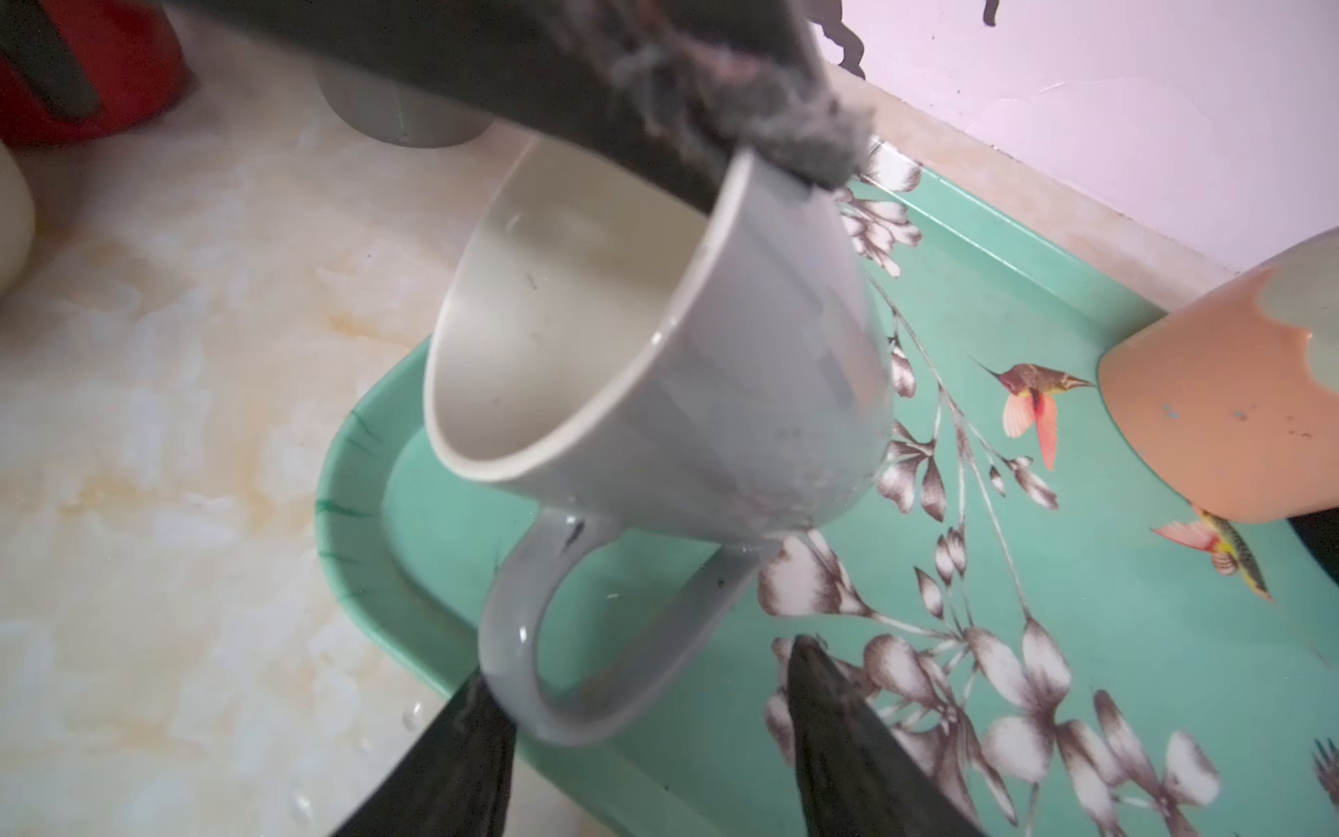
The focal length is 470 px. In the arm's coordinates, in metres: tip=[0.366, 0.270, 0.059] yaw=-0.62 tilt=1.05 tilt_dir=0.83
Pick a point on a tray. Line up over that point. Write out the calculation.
Tray: at (1118, 652)
Going straight down, the gripper lands at: (622, 686)
Error right in the picture ≈ 0.179 m
Error up in the picture ≈ 0.013 m
Picture right, in the arm's axes = (cos(yaw), sin(yaw)) = (cos(-0.62), sin(-0.62)) = (0.814, -0.581)
Picture up, in the arm's axes = (-sin(yaw), cos(yaw)) = (0.581, 0.814)
Move = error right × picture right + error up × picture up = 0.179 × (0.814, -0.581) + 0.013 × (0.581, 0.814) = (0.153, -0.093) m
Target = tip + move = (0.366, 0.270) + (0.153, -0.093) = (0.519, 0.177) m
Length of the move = √(0.153² + (-0.093)²) = 0.179 m
Lined up before moving (within 0.02 m)? 0.179 ≥ 0.02, so no
